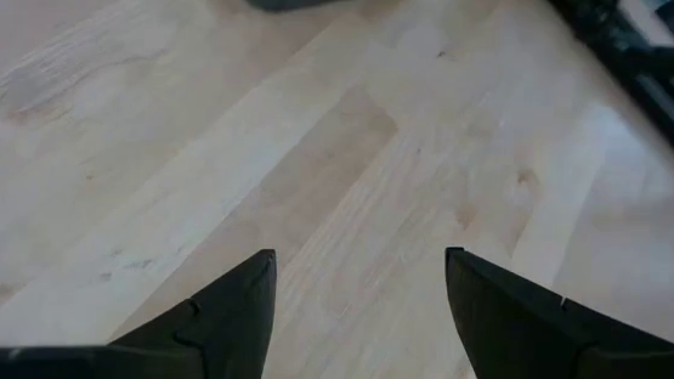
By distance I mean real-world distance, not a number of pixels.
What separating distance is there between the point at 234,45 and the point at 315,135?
3.19 inches

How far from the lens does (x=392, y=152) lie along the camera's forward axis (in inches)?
11.74

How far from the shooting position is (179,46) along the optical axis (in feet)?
0.808

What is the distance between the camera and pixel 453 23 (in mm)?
367

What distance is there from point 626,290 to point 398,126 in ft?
0.899

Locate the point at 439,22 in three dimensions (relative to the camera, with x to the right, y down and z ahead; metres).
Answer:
(0.092, -0.150, 0.358)

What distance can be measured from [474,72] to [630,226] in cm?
22.8

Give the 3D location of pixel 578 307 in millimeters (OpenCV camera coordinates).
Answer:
(44, 22, 73)

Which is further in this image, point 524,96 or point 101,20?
point 524,96

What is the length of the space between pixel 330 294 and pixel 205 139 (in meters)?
0.124

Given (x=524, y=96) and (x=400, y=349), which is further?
(x=524, y=96)

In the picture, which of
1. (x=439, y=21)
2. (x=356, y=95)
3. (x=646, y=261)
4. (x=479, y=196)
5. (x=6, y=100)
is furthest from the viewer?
(x=646, y=261)

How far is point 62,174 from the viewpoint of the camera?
0.658 ft

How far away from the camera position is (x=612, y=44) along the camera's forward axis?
1.452ft

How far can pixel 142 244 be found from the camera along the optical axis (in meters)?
0.209

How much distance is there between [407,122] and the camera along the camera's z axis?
0.312 m

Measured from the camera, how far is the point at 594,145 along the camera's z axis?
413 millimetres

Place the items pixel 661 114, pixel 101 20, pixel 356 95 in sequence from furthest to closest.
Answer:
1. pixel 661 114
2. pixel 356 95
3. pixel 101 20

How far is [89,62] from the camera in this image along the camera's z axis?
8.68 inches

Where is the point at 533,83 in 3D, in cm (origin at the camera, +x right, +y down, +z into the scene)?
(19.4, -10.5, 39.5)

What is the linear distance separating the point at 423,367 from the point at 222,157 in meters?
0.190

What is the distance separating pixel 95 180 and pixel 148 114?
49 mm

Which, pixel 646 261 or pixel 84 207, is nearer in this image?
pixel 84 207
